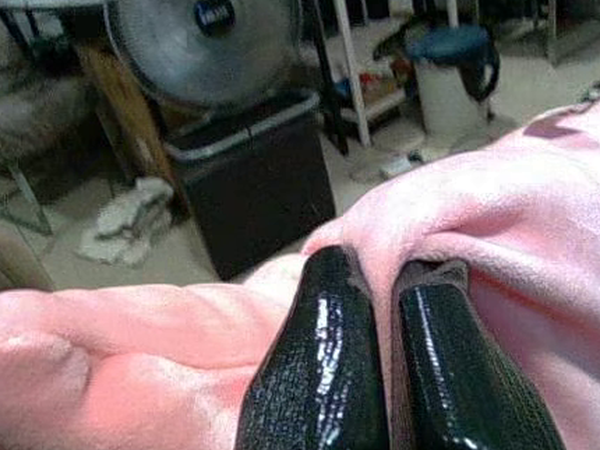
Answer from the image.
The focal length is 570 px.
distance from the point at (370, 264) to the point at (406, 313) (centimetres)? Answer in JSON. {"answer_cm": 1.7}
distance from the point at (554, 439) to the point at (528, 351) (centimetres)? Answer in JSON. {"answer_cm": 4.5}
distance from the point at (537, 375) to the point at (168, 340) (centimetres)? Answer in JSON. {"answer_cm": 7.1}
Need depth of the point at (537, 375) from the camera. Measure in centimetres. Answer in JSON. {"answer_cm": 10.8}
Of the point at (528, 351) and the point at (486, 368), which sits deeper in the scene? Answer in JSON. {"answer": "point at (528, 351)"}
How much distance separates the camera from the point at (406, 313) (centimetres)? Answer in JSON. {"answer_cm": 7.5}
